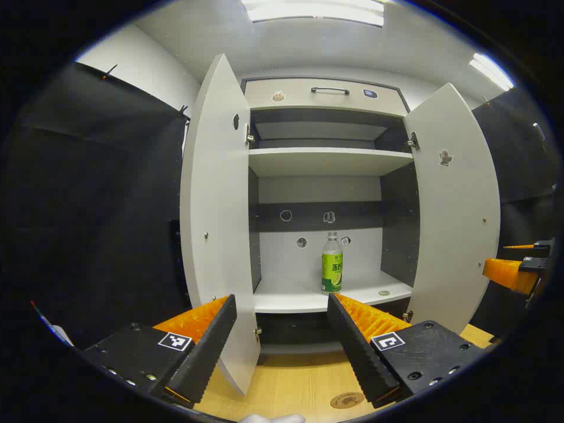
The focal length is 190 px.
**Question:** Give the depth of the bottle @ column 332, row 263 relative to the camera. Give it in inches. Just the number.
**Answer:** 20.5

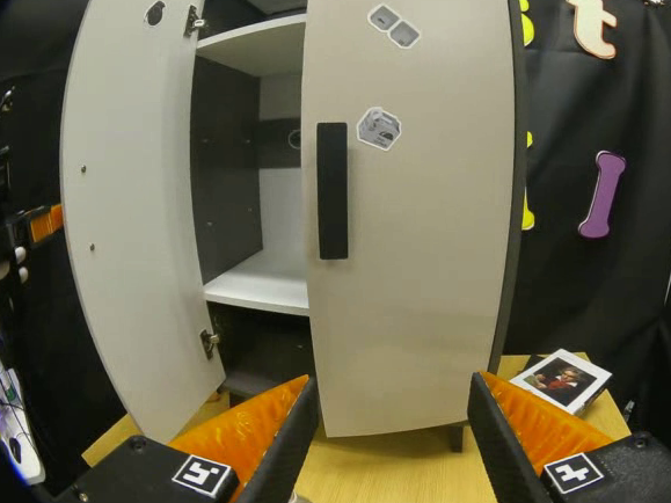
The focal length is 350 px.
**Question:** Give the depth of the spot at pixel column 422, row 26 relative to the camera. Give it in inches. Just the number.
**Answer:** 12.8

